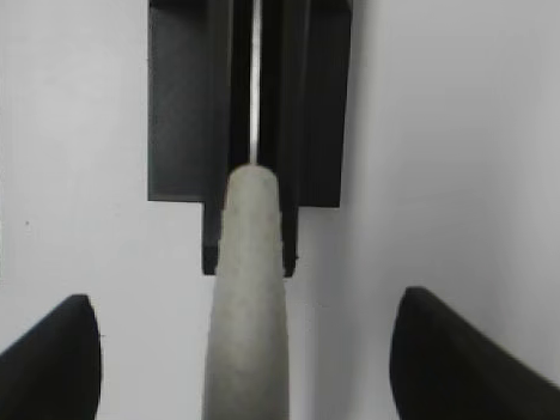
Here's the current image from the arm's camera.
Point to the black holder, then give the depth in cm.
=> (x=188, y=71), 22.5 centimetres
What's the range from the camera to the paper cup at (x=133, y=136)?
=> This photo doesn't show any paper cup.
Estimate how far from the lens pixel (x=62, y=87) is.
=> It's about 22.6 centimetres away.
